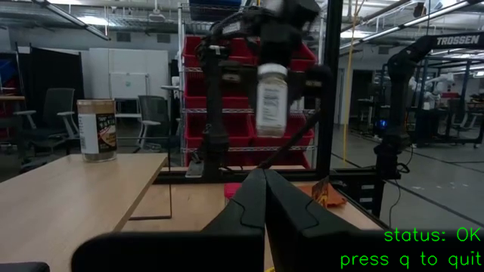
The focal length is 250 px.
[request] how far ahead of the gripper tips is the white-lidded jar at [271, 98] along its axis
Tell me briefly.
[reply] Roughly 11.2 in.
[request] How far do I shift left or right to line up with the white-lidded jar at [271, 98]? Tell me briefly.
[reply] Looks like 1.3 in right.
